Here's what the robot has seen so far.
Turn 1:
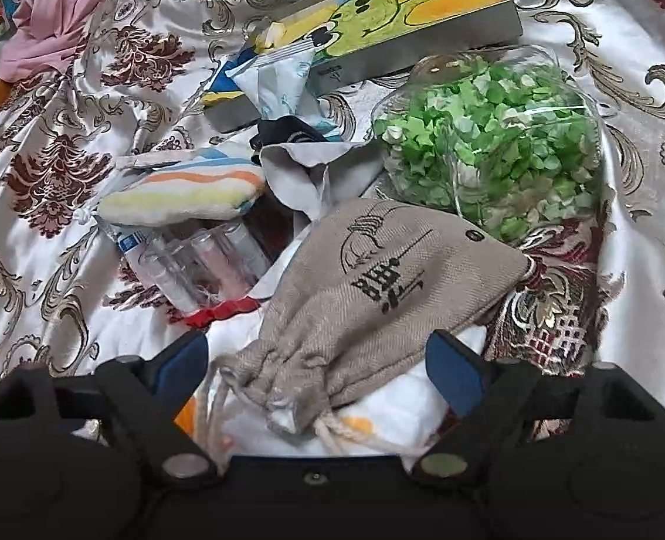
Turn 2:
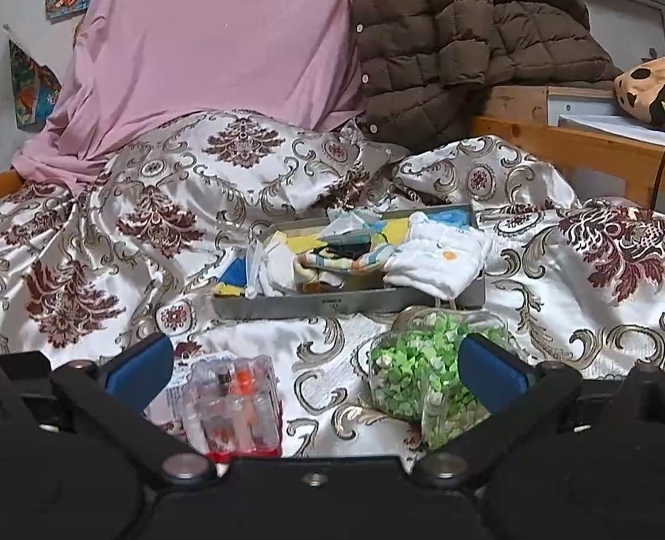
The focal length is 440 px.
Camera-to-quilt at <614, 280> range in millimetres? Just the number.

393

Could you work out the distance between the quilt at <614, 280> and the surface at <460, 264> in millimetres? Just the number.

176

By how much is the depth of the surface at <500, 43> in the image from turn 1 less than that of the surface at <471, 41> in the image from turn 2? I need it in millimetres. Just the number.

461

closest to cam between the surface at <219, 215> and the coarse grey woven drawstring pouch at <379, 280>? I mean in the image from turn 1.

coarse grey woven drawstring pouch at <379, 280>

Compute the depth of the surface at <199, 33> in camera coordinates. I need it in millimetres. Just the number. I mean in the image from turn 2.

1113

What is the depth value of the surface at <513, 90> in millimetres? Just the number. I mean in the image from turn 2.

785

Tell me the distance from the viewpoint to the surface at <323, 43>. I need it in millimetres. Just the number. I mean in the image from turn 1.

493

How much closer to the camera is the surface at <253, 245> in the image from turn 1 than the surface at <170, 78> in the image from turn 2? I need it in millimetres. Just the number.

863

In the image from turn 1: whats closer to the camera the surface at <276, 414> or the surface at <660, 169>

surface at <276, 414>

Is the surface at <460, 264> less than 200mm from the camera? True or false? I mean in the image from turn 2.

False.

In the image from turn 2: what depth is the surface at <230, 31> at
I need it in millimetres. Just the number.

1134

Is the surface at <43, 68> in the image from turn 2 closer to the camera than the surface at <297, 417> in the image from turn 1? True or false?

False.

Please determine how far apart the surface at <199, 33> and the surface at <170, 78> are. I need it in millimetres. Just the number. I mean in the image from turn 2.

162

